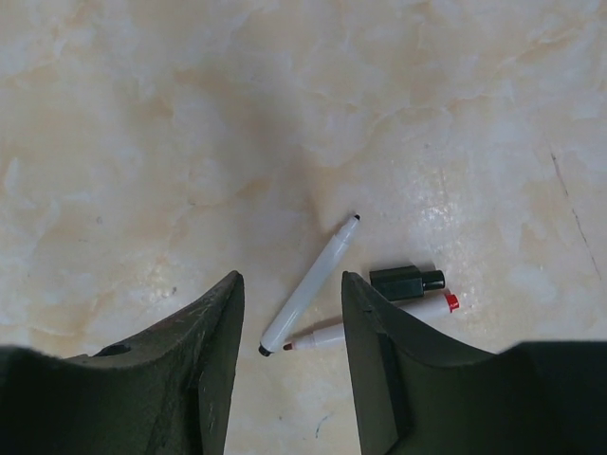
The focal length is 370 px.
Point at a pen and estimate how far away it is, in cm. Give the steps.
Pixel: (272, 340)
Edges: (263, 355), (357, 215)
Size in the image = √((357 - 263)² + (355 - 215)²) = 169 px
Actual size ≈ 8.7 cm
Depth = focal length · actual size / size in the image = 370 · 8.7 / 169 = 19.0 cm
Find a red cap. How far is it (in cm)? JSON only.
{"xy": [451, 299], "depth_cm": 18.0}
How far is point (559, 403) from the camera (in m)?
0.032
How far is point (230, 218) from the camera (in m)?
0.184
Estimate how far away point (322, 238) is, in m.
0.183
